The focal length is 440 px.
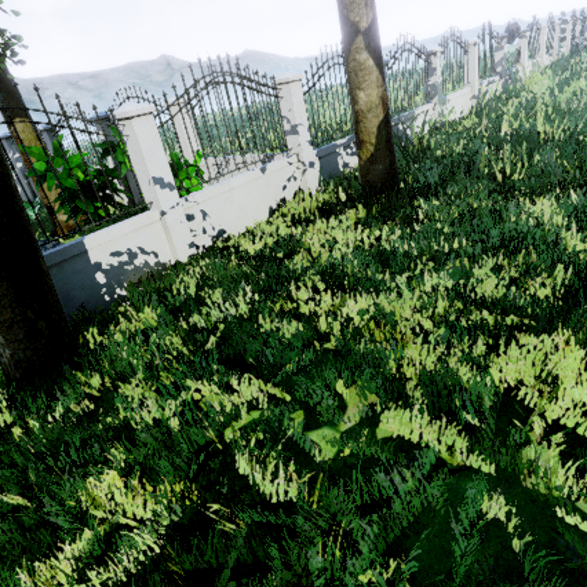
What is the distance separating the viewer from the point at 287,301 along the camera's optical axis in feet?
16.2

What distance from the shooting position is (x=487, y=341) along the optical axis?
11.8ft

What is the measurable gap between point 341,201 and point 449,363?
456 centimetres

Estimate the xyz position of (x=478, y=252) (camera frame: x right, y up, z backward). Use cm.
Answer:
(215, 46, -506)

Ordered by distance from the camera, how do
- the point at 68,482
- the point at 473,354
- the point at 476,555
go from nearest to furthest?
the point at 476,555 < the point at 68,482 < the point at 473,354

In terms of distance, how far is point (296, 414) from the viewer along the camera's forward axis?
367 centimetres

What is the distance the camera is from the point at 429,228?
5603 mm

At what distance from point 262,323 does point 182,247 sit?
9.16ft

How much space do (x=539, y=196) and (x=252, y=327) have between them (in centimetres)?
447

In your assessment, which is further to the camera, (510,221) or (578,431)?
(510,221)

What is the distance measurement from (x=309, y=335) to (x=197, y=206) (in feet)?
12.2

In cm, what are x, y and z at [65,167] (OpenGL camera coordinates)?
(-457, 252, -915)

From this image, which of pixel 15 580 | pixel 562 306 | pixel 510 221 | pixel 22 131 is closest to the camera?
pixel 15 580

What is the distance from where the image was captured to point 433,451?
2681mm

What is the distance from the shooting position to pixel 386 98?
21.8 ft

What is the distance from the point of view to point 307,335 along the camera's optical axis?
4.19 m

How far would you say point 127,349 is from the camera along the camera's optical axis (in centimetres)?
429

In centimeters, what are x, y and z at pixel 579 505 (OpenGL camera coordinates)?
(167, -124, -247)

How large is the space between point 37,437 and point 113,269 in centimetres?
290

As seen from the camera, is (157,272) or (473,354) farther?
(157,272)

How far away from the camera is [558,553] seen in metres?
2.26

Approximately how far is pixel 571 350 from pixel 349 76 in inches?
199

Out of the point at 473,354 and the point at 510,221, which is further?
the point at 510,221
